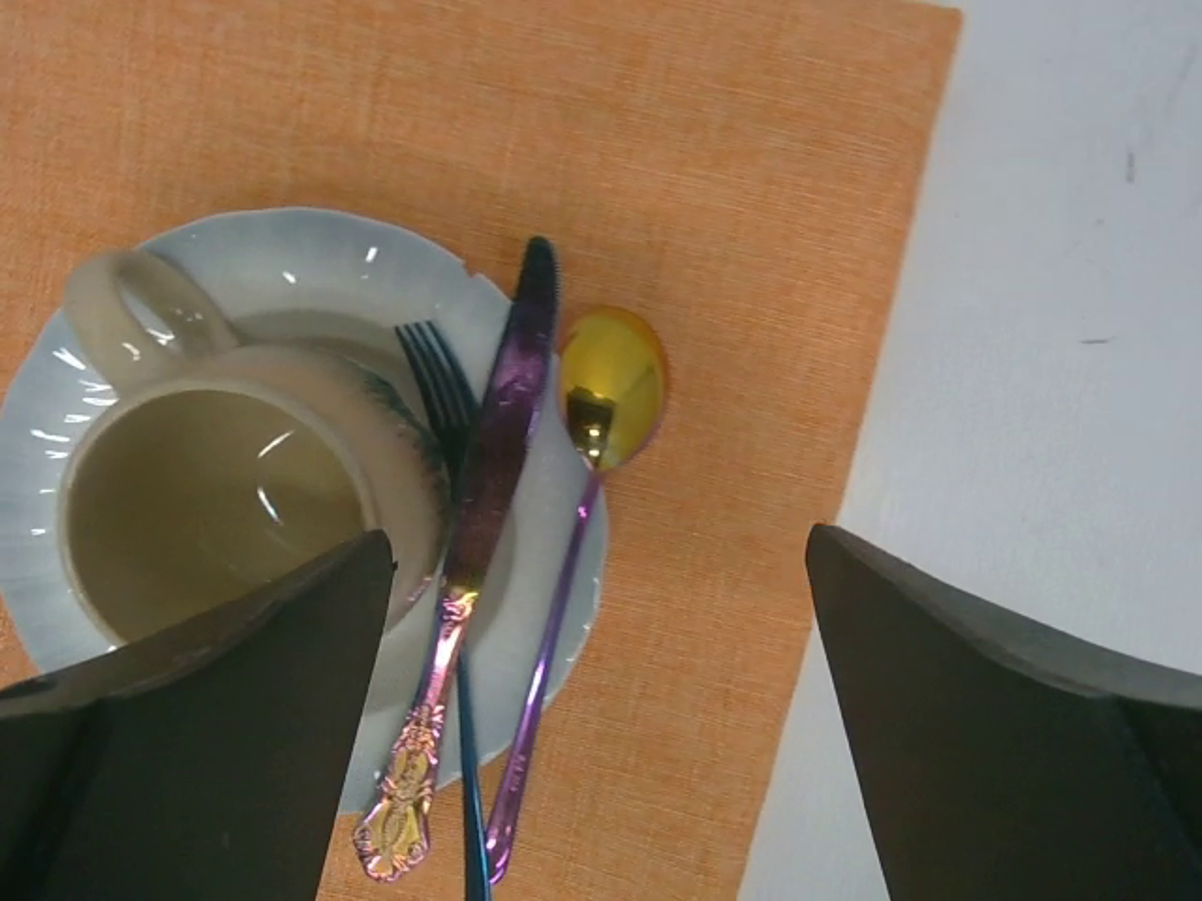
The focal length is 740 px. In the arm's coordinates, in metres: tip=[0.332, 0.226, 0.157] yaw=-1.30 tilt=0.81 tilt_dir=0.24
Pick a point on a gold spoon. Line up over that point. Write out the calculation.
Gold spoon: pixel (611, 355)
Spot straight below the gripper: (593, 493)
Gap right in the image ≈ 0.006 m
Gap up in the image ≈ 0.045 m
Image right, in the arm's axes = (cos(yaw), sin(yaw)) = (cos(-1.30), sin(-1.30)) = (0.267, -0.964)
Image up, in the arm's axes = (-sin(yaw), cos(yaw)) = (0.964, 0.267)
Move = gap right × image right + gap up × image up = 0.006 × (0.267, -0.964) + 0.045 × (0.964, 0.267) = (0.045, 0.006) m
Target = tip + move = (0.332, 0.226) + (0.045, 0.006) = (0.377, 0.232) m
Distance to move = √(0.045² + 0.006²) = 0.045 m
Lined up already (within 0.02 m)? 0.045 ≥ 0.02, so no
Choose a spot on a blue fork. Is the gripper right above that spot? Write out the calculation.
Blue fork: pixel (447, 398)
Spot straight below the gripper: (593, 493)
Gap right in the image ≈ -0.048 m
Gap up in the image ≈ 0.032 m
Image right, in the arm's axes = (cos(yaw), sin(yaw)) = (cos(-1.30), sin(-1.30)) = (0.267, -0.964)
Image up, in the arm's axes = (-sin(yaw), cos(yaw)) = (0.964, 0.267)
Move = gap right × image right + gap up × image up = -0.048 × (0.267, -0.964) + 0.032 × (0.964, 0.267) = (0.018, 0.055) m
Target = tip + move = (0.332, 0.226) + (0.018, 0.055) = (0.350, 0.281) m
Distance to move = √(0.018² + 0.055²) = 0.058 m
Lined up (within 0.02 m)? 0.058 ≥ 0.02, so no
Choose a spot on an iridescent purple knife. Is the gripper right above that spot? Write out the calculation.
Iridescent purple knife: pixel (395, 830)
Spot straight below the gripper: (593, 493)
Gap right in the image ≈ -0.068 m
Gap up in the image ≈ -0.116 m
Image right, in the arm's axes = (cos(yaw), sin(yaw)) = (cos(-1.30), sin(-1.30)) = (0.267, -0.964)
Image up, in the arm's axes = (-sin(yaw), cos(yaw)) = (0.964, 0.267)
Move = gap right × image right + gap up × image up = -0.068 × (0.267, -0.964) + (-0.116) × (0.964, 0.267) = (-0.130, 0.035) m
Target = tip + move = (0.332, 0.226) + (-0.130, 0.035) = (0.202, 0.261) m
Distance to move = √((-0.130)² + 0.035²) = 0.135 m
Lined up (within 0.02 m)? 0.135 ≥ 0.02, so no
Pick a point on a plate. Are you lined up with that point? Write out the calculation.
Plate: pixel (323, 276)
Spot straight below the gripper: (593, 493)
Gap right in the image ≈ -0.087 m
Gap up in the image ≈ 0.072 m
Image right, in the arm's axes = (cos(yaw), sin(yaw)) = (cos(-1.30), sin(-1.30)) = (0.267, -0.964)
Image up, in the arm's axes = (-sin(yaw), cos(yaw)) = (0.964, 0.267)
Move = gap right × image right + gap up × image up = -0.087 × (0.267, -0.964) + 0.072 × (0.964, 0.267) = (0.046, 0.103) m
Target = tip + move = (0.332, 0.226) + (0.046, 0.103) = (0.378, 0.329) m
Distance to move = √(0.046² + 0.103²) = 0.113 m
Lined up (within 0.02 m)? 0.113 ≥ 0.02, so no
